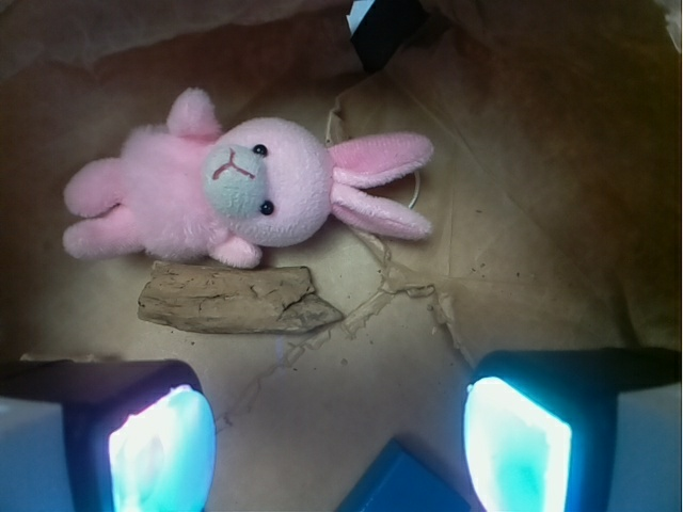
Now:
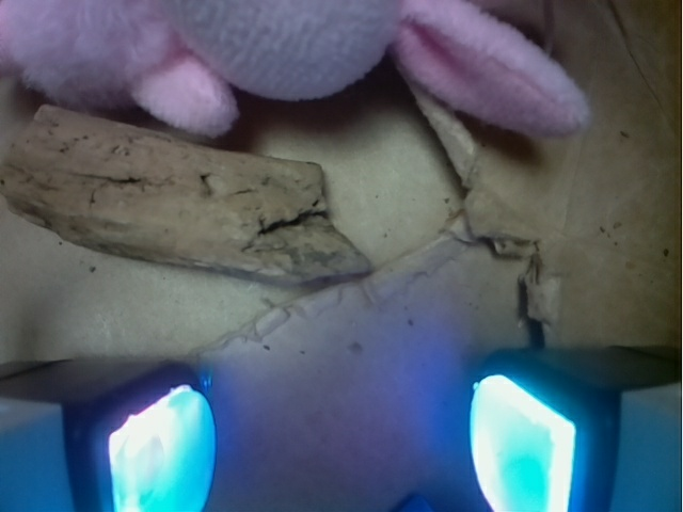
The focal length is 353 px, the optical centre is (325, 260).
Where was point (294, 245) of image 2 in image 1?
[301, 313]
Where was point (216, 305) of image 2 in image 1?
[264, 351]
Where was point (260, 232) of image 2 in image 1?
[284, 310]
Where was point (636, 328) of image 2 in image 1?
[505, 323]
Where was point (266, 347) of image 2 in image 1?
[294, 369]
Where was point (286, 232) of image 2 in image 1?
[296, 306]
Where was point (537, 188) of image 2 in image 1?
[428, 255]
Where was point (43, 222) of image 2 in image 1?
[165, 322]
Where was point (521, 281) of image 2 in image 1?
[430, 306]
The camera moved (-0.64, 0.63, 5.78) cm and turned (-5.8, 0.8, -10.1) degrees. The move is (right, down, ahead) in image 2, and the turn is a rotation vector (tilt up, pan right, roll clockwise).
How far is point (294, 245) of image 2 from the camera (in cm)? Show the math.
In image 1: (301, 313)
Lens distortion: small
Without the rotation = (301, 313) rotated by (5.8, -0.8, 10.1) degrees = (291, 272)
Parallax in y = 272 − 245 = 27 px
Pixels from centre = 272 − 260 = 12 px
Depth = (focal length × move down − pixels from centre × move ahead) / parallax = (353 × 0.63 − 12 × 5.78) / 27 = (222.39 − 69.36) / 27 = 153.03 / 27 = 5.7 cm
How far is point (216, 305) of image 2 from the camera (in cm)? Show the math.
In image 1: (264, 351)
Lens distortion: small
Without the rotation = (264, 351) rotated by (5.8, -0.8, 10.1) degrees = (248, 302)
Parallax in x = 248 − 216 = 32 px
Pixels from centre = 248 − 325 = -77 px
Depth = (focal length × move right − pixels from centre × move ahead) / parallax = (353 × (-0.64) − (-77) × 5.78) / 32 = (-225.92 − (-445.06)) / 32 = 219.14 / 32 = 6.8 cm
